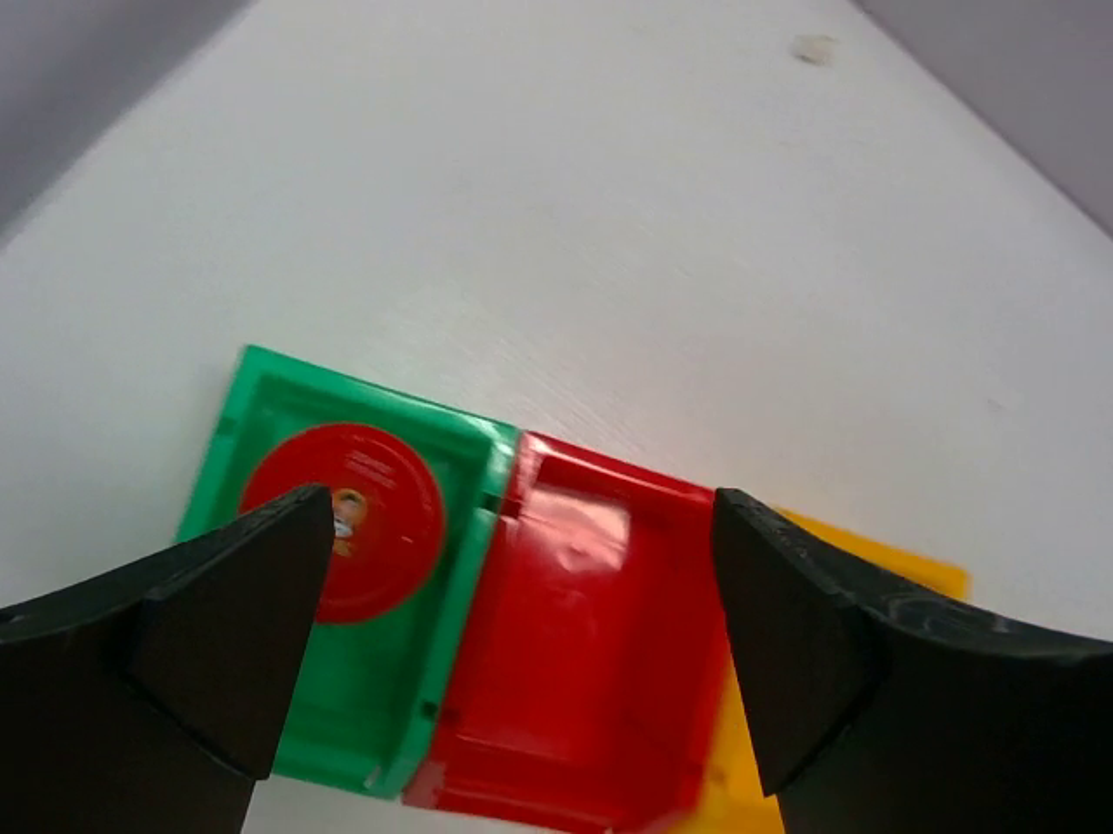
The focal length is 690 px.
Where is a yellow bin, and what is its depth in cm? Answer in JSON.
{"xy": [733, 807], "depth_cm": 30.1}
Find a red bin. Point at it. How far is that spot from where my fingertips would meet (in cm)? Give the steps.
Where the fingertips would meet: at (518, 500), depth ~ 14.9 cm
Red bin: at (581, 702), depth ~ 36.7 cm
Ahead = object depth - fingertip depth = 36.7 - 14.9 = 21.8 cm
Right of the fingertips ~ 2.6 cm
Down from the fingertips ~ 13.4 cm
Total distance = sqrt(ahead**2 + right**2 + down**2) = sqrt(21.8**2 + 2.6**2 + 13.4**2) = 25.7 cm
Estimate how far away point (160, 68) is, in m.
0.363
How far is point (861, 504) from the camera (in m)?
0.420
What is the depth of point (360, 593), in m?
0.222
